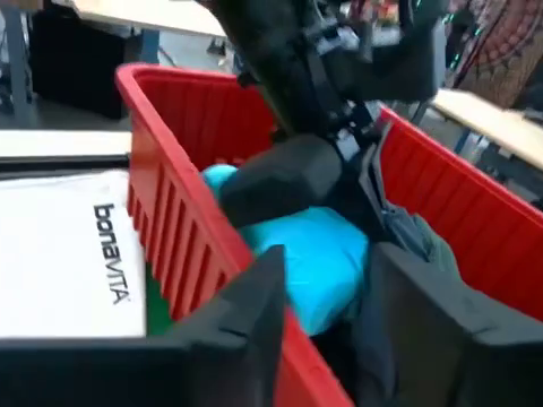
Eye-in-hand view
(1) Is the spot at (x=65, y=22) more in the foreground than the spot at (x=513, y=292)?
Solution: No
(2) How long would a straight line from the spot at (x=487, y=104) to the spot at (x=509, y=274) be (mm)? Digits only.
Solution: 2365
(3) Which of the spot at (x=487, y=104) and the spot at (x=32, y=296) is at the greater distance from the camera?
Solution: spot at (x=487, y=104)
